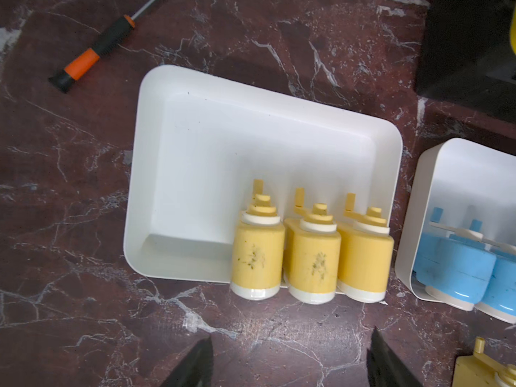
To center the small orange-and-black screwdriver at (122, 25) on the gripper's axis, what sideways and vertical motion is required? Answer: Left: 0.163 meters, then up: 0.132 meters
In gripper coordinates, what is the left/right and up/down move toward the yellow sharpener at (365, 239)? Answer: Right: 0.072 meters, then down: 0.037 meters
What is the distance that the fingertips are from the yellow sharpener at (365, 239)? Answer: Approximately 0.153 meters
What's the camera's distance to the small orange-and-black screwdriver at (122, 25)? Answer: Approximately 0.236 meters
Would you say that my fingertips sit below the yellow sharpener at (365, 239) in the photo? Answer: Yes
